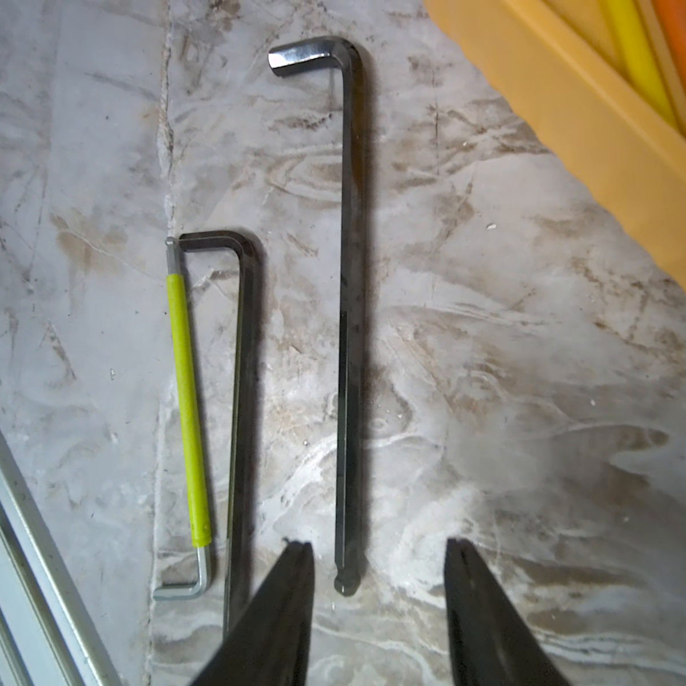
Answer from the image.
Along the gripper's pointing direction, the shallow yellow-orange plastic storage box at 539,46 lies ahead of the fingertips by 68 mm.
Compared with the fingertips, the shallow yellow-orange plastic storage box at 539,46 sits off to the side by 43 mm right.
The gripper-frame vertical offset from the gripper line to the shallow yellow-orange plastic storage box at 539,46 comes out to 108 mm up.
